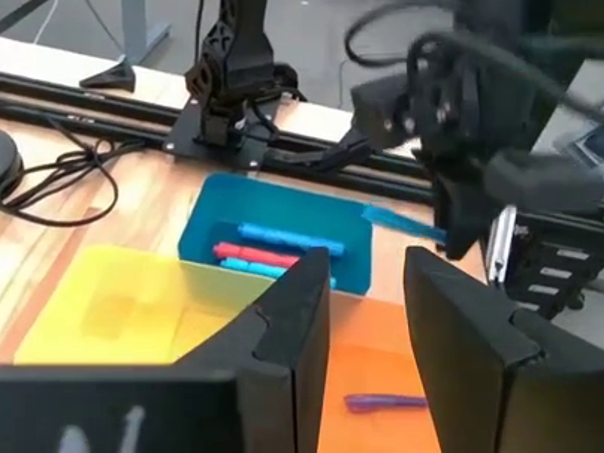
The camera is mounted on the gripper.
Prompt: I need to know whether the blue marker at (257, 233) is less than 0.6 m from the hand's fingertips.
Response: Yes.

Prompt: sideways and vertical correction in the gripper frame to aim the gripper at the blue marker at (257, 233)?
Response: 0.088 m to the left; 0.175 m down.

